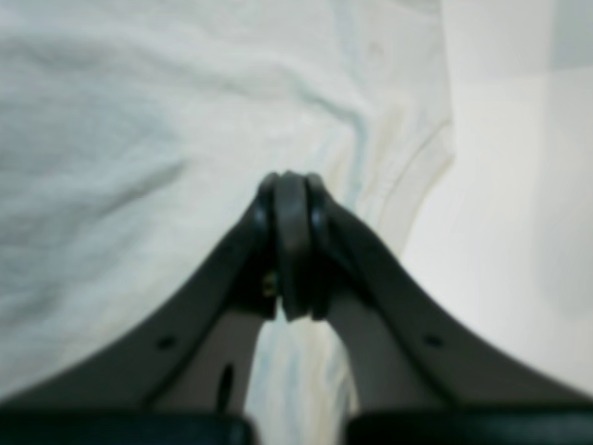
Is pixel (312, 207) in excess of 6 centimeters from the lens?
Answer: Yep.
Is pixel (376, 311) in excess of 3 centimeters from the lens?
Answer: Yep.
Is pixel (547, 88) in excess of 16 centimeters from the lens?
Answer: Yep.
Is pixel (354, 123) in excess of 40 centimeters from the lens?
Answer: Nope.
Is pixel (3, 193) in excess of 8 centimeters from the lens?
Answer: Yep.
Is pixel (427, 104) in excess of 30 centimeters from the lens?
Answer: Nope.
